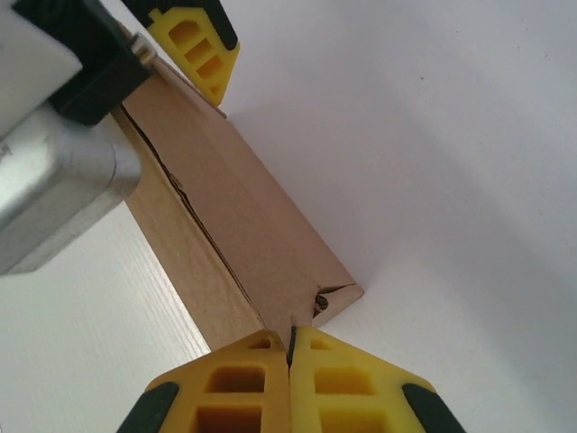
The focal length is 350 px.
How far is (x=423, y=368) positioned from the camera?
7.47 inches

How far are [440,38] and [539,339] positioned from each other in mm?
189

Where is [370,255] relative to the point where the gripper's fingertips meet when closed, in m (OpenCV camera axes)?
(0.047, -0.012, 0.117)

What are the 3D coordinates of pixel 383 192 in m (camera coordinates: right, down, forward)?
(0.057, -0.014, 0.217)

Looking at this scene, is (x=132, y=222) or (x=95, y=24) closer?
(x=95, y=24)

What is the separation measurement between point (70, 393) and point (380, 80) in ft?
0.990

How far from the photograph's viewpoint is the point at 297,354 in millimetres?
75

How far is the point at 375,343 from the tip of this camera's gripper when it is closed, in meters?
0.121

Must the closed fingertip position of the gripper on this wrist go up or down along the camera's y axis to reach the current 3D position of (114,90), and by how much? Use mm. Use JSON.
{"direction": "up", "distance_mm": 61}

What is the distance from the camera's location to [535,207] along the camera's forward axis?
0.631ft

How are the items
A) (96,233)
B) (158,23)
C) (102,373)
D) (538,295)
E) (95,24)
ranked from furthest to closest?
1. (96,233)
2. (102,373)
3. (538,295)
4. (158,23)
5. (95,24)

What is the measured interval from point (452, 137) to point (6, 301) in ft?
1.142

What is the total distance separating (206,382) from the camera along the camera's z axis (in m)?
0.065

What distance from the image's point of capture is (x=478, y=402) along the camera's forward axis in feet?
0.590

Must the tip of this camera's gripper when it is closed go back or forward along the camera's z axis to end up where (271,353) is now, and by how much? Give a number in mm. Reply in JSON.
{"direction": "back", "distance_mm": 17}

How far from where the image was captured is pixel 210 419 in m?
0.060

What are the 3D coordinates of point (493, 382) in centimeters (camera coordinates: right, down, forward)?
(10.5, 8.6, 18.0)

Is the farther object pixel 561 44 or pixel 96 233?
pixel 96 233

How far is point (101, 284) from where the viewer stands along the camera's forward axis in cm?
25.6

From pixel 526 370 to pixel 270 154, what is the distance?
19.2 cm

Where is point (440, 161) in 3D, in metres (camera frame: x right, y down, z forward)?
(0.090, -0.033, 0.211)

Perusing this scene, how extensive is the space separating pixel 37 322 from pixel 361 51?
1.015 feet

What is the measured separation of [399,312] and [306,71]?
0.568ft

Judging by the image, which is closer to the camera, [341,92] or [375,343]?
[375,343]

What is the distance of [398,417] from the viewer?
0.055 meters

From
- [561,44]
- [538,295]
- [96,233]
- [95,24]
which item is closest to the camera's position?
[95,24]

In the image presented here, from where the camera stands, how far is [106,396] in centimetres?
23.5
